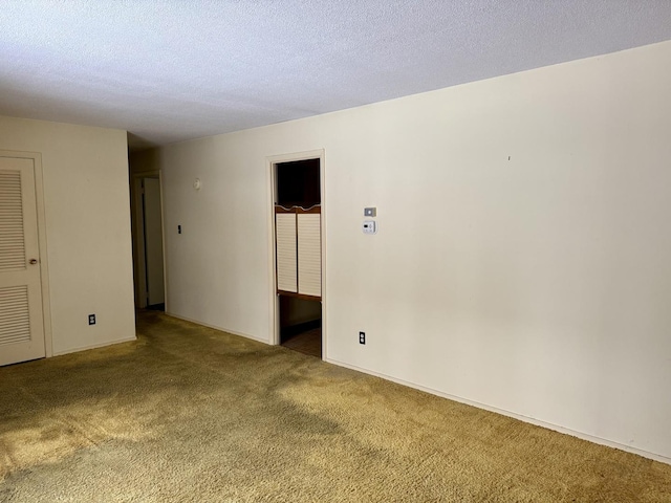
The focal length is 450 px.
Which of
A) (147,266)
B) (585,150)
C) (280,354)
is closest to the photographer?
(585,150)

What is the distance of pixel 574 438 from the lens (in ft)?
9.20

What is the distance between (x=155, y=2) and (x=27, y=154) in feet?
10.8

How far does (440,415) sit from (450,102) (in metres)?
2.23

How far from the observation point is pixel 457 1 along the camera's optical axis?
191cm

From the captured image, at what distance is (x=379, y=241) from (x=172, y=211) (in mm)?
3425

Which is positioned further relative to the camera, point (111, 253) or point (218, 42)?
point (111, 253)

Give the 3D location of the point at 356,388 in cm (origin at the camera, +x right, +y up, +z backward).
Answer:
(17, -110, -365)

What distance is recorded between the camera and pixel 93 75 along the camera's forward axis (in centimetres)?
289

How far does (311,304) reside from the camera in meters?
5.88

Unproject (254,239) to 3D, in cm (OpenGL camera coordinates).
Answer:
(-89, 13, -499)

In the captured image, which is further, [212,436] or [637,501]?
[212,436]

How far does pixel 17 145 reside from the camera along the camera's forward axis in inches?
168

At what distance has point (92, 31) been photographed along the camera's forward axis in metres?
2.19

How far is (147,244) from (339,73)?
492cm

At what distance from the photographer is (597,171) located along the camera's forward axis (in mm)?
2670

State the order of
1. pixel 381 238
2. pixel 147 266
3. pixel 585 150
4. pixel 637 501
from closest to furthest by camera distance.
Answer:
pixel 637 501 < pixel 585 150 < pixel 381 238 < pixel 147 266

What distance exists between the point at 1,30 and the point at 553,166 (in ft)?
10.1

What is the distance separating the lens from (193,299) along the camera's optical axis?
588 centimetres

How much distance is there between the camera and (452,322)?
337cm

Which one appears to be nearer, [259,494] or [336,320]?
[259,494]

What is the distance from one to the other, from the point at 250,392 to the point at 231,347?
4.21ft

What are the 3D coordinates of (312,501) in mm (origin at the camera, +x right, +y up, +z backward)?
(-110, -1219, -2209)
